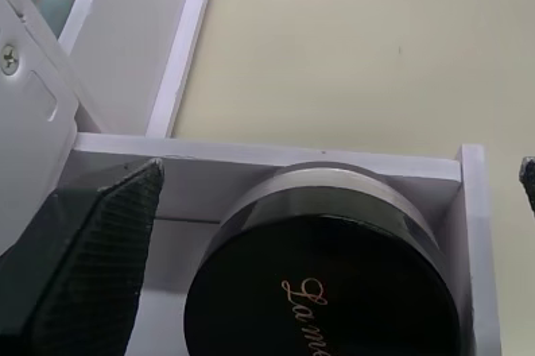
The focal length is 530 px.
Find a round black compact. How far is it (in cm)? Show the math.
Location: (322, 321)
Endpoints: (188, 347), (439, 274)
Size in pixels = √((439 - 188)² + (347 - 274)²) = 261 px
Real size ≈ 4.7 cm
Distance = focal length × real size / size in pixels = 530 × 4.7 / 261 = 9.5 cm
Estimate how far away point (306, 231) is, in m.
0.089
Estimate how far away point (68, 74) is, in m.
0.115
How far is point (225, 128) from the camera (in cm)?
19.3
